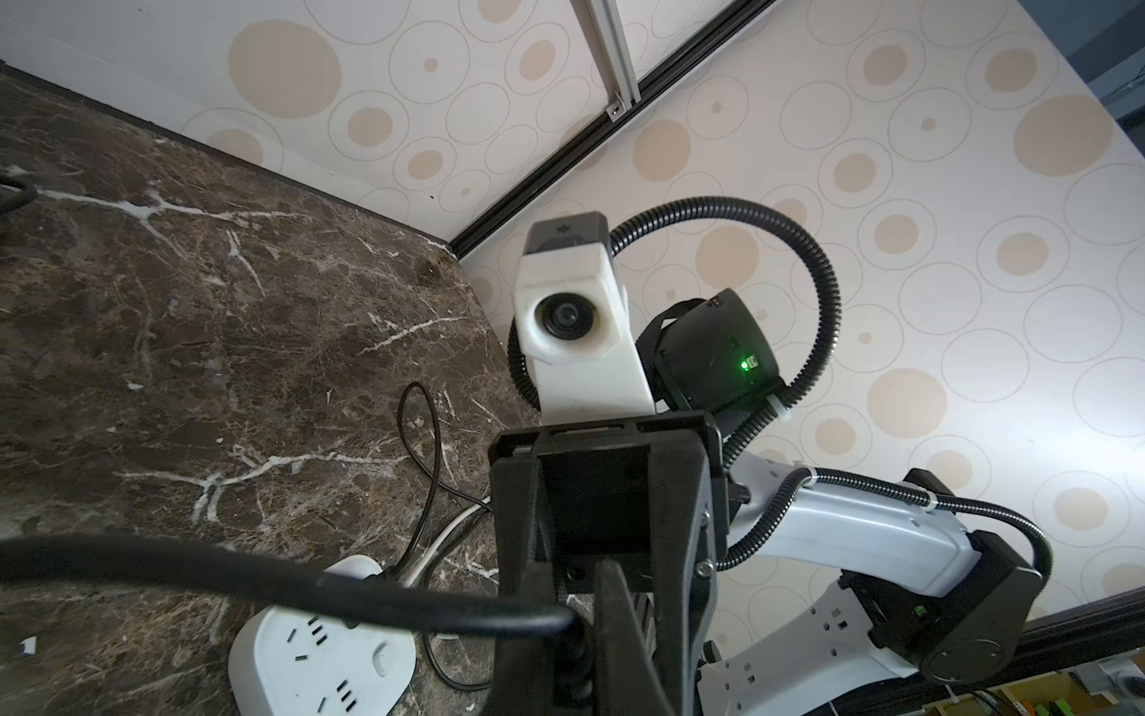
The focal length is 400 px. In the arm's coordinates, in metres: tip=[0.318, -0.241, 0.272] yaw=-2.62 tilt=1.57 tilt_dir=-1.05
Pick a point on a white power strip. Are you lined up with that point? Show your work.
White power strip: pixel (304, 664)
Spot straight below the gripper: below the image
Offset right in the image ≈ 0.045 m
Offset up in the image ≈ 0.073 m
Image right, in the arm's axes = (cos(yaw), sin(yaw)) = (cos(-2.62), sin(-2.62)) = (-0.867, -0.498)
Image up, in the arm's axes = (-sin(yaw), cos(yaw)) = (0.498, -0.867)
Move = offset right × image right + offset up × image up = 0.045 × (-0.867, -0.498) + 0.073 × (0.498, -0.867) = (-0.003, -0.086) m
Target = tip + move = (0.318, -0.241) + (-0.003, -0.086) = (0.315, -0.327) m
Length of the move = √((-0.003)² + (-0.086)²) = 0.086 m
Lined up (within 0.02 m)? 0.086 ≥ 0.02, so no
